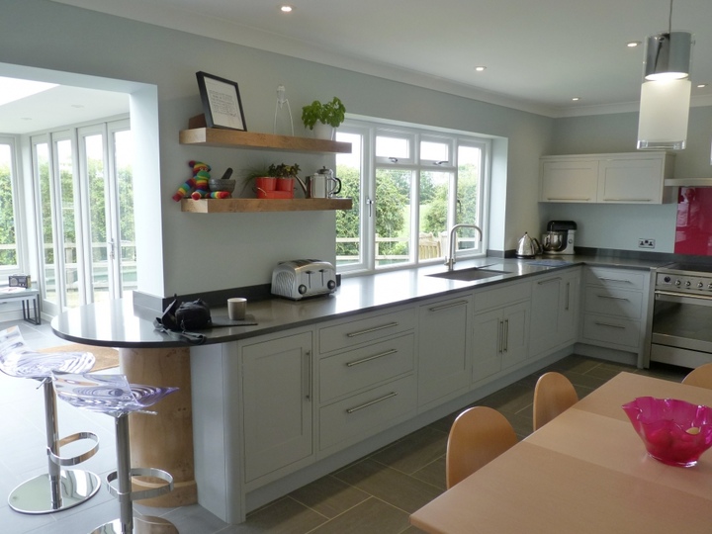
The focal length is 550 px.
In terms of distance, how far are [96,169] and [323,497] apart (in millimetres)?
3997

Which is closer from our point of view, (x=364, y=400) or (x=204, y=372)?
(x=204, y=372)

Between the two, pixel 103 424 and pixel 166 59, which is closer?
pixel 166 59

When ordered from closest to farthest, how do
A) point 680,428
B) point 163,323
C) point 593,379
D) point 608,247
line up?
point 680,428 < point 163,323 < point 593,379 < point 608,247

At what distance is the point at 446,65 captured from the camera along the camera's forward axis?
3.84 metres

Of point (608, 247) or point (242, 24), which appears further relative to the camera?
point (608, 247)

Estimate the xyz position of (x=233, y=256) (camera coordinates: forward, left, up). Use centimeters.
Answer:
(309, 69, 6)

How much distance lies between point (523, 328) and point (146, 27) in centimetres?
335

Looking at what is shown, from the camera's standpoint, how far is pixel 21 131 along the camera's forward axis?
20.0 ft

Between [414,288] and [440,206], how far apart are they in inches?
62.0

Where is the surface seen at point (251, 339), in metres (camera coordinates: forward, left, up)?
(2.45, 0.47, -0.32)

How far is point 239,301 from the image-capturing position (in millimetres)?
2648

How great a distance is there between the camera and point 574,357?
16.9 feet

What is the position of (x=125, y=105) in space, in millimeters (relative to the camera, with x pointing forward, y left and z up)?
(4410, 1857, 1301)

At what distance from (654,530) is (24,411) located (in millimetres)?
3860

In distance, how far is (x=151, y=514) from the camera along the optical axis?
8.34ft

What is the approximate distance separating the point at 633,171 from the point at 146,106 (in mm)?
4264

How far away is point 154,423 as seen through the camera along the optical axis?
8.55 feet

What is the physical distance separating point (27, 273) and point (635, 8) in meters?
6.72

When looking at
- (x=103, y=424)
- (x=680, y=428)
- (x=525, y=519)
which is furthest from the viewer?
(x=103, y=424)

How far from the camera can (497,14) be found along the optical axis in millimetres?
2762

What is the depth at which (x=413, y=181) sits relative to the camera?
183 inches

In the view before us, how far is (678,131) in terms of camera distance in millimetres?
1613
